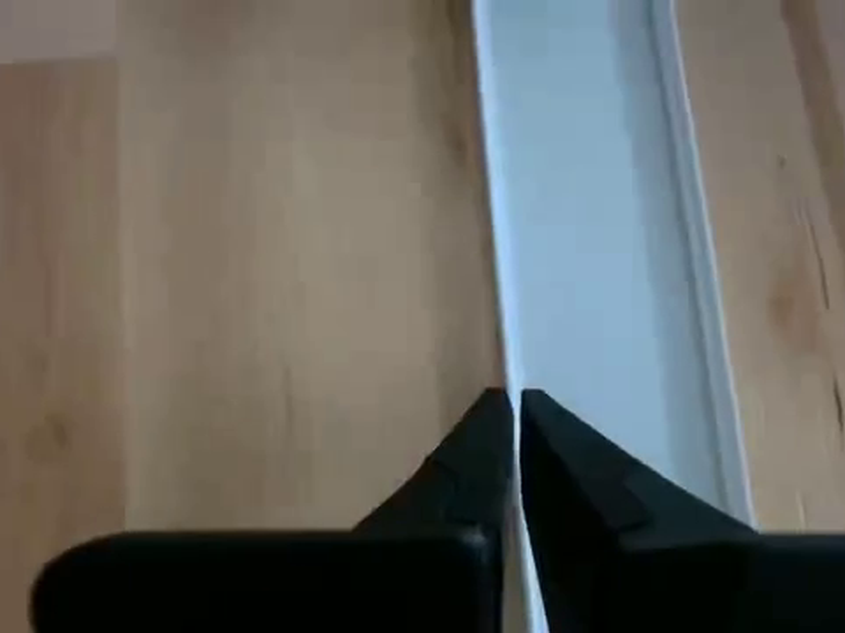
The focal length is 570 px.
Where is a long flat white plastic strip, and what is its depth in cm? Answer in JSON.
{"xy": [594, 247], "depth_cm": 14.1}
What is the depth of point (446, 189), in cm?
14.3
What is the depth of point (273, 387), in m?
0.13
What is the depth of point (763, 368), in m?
0.14
